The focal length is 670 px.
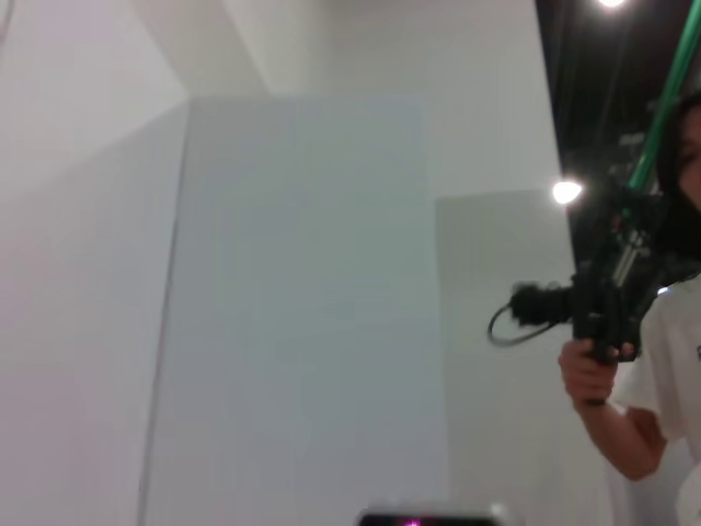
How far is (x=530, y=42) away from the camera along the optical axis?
87.98 inches

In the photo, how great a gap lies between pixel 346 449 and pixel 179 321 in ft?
0.968

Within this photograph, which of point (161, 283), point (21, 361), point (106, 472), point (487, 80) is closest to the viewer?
point (21, 361)

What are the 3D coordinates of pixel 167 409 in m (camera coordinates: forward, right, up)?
(0.892, -0.234, -0.191)

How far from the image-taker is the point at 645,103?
4.509 m

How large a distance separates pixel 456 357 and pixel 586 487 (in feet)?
1.440

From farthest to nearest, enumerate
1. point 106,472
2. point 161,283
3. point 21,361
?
1. point 161,283
2. point 106,472
3. point 21,361

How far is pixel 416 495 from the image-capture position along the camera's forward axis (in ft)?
2.658

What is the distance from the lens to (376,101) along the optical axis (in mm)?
1068

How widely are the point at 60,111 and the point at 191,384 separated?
1.252 feet

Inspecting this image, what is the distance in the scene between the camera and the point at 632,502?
6.663 ft

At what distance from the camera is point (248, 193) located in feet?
3.312

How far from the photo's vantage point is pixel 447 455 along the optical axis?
2.703 feet

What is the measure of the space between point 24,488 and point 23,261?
0.219m

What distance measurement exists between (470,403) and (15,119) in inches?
53.49

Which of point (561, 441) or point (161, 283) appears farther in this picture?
point (561, 441)

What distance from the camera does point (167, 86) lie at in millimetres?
1012

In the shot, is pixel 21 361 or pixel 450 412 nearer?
pixel 21 361

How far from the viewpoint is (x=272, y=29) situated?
167.9cm

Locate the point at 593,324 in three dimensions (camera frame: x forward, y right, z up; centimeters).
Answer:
(82.3, 30.6, -7.2)

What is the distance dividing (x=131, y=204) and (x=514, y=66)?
1.663 meters

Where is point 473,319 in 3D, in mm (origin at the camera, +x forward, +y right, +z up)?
(1842, 360, -148)

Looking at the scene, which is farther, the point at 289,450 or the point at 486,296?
the point at 486,296
